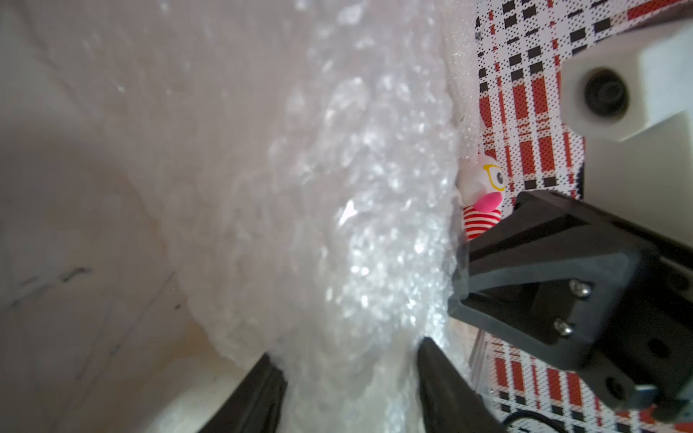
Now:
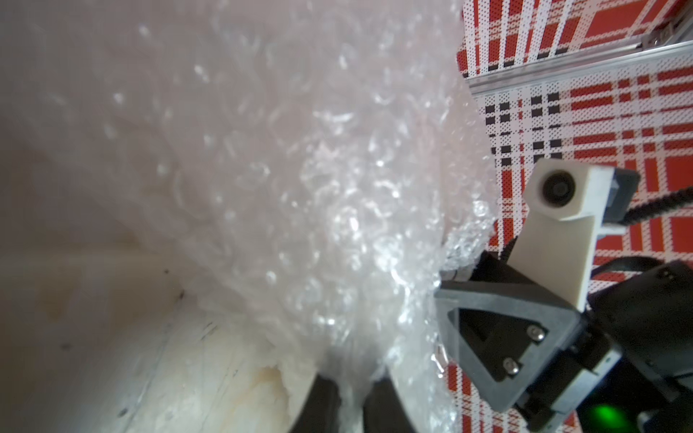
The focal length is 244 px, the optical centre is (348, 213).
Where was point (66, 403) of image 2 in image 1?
out of view
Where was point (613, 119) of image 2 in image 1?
out of view
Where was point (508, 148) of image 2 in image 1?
[537, 50]
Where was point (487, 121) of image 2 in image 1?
[507, 23]
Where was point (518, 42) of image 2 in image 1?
out of view
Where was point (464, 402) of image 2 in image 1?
[514, 346]
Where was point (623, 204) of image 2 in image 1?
out of view
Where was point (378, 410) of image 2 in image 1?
on the gripper
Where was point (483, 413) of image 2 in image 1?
[538, 356]
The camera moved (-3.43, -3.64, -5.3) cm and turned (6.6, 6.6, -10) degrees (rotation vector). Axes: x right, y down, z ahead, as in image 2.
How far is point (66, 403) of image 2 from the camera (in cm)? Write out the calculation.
Same point in image 1: out of view, so can't triangulate
Depth by eye ~ 6.8 cm
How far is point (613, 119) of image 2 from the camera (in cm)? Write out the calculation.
Same point in image 1: out of view, so can't triangulate
Depth by eye ~ 54.5 cm
